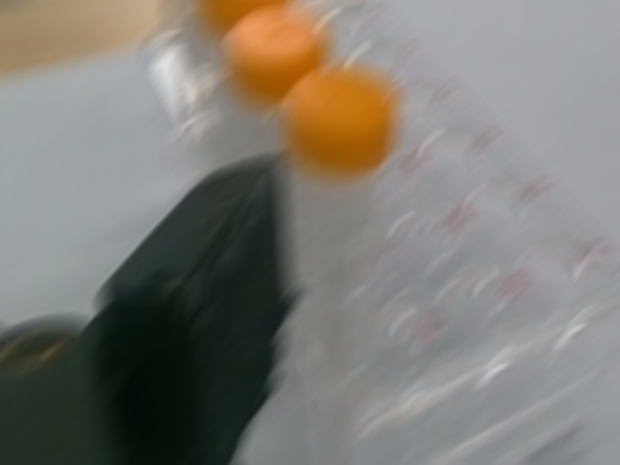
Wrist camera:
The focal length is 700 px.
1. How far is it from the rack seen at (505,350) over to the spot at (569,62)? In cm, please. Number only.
23.6
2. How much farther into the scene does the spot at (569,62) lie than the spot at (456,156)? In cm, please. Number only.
14.5
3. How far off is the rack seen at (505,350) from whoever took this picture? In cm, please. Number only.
15.4
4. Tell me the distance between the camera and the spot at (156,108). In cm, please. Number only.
32.7
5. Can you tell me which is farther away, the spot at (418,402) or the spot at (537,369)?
spot at (537,369)
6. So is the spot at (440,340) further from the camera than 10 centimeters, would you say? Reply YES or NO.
YES
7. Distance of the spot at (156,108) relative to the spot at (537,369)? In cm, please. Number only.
21.6
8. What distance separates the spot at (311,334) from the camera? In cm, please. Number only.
16.1
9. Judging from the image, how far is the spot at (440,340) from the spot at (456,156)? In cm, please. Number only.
6.1
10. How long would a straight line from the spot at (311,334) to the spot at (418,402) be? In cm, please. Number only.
2.9
